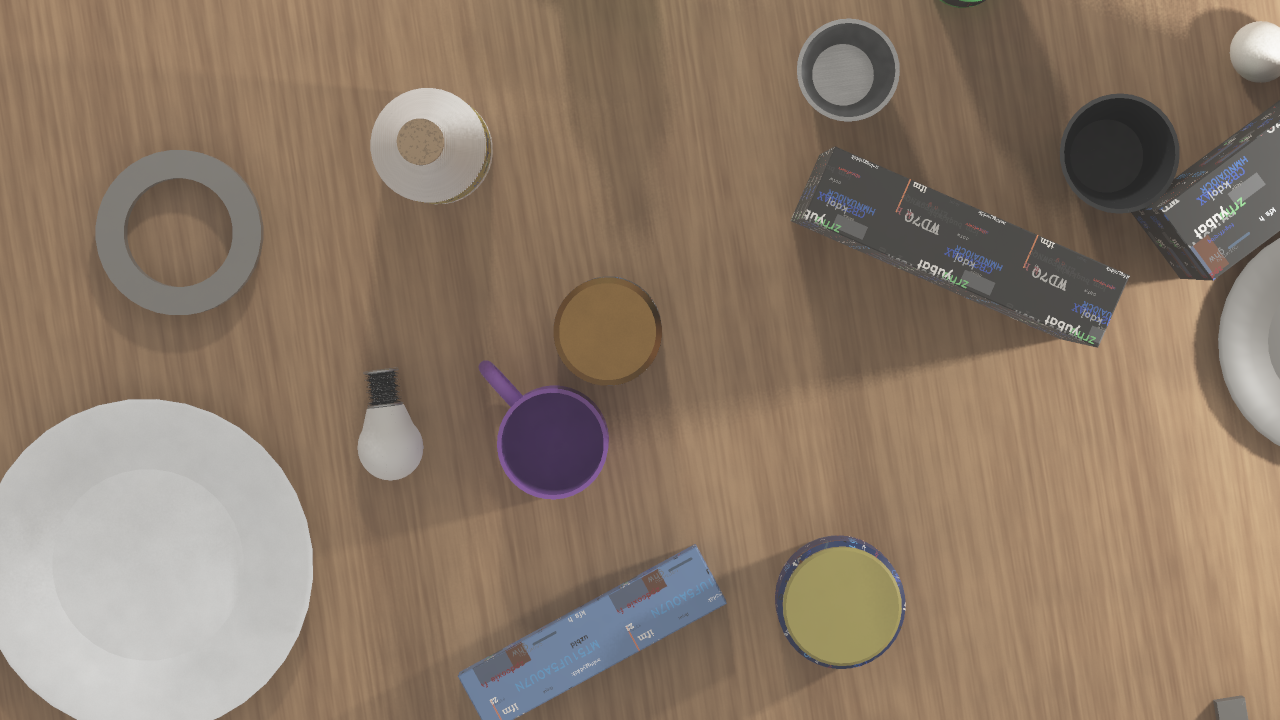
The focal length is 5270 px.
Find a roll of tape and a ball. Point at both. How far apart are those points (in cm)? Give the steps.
Roll of tape: at (122, 256), depth ≈ 367.2 cm
Ball: at (1257, 51), depth ≈ 364.9 cm
Gap across the image ≈ 80.0 cm
Depth gap = 367.2 − 364.9 = 2.3 cm
Total distance = √(gap across the image² + depth gap²) = √(80.0² + 2.3²) = 80.0 cm
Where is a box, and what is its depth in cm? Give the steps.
Position in the image: (959, 247)
Edge pixels: (808, 181), (1111, 314)
Apparent size = √((1111 − 808)² + (314 − 181)²) = 331 px
Real size ≈ 21.8 cm
Depth = focal length × real size ÷ apparent size = 5270 × 21.8 ÷ 331 = 347.1 cm
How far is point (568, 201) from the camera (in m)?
3.695
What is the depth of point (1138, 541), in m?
3.699
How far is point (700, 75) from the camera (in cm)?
369.3
